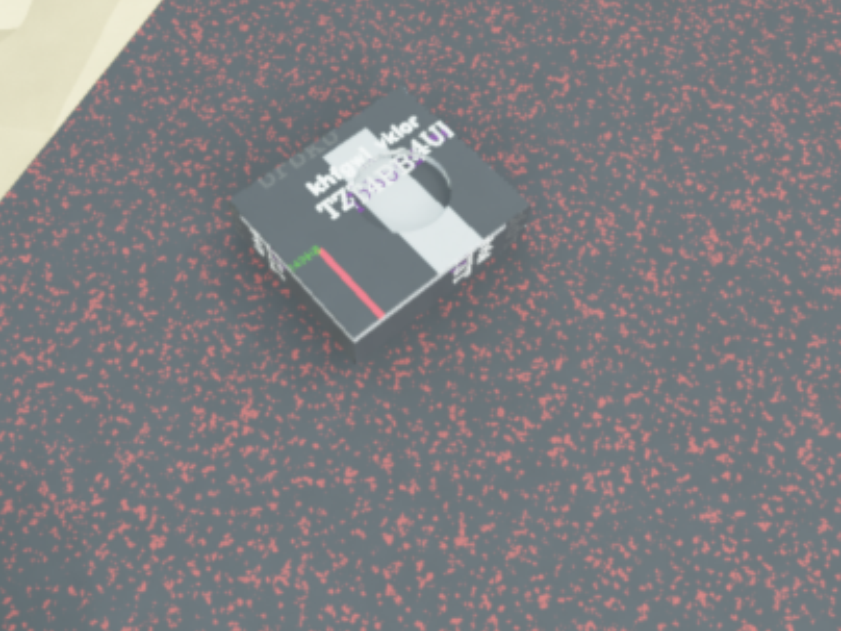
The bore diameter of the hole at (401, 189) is 31 mm.
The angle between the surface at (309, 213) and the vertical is 90°.
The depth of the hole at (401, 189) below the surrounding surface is 3 mm.
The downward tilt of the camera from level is 64°.
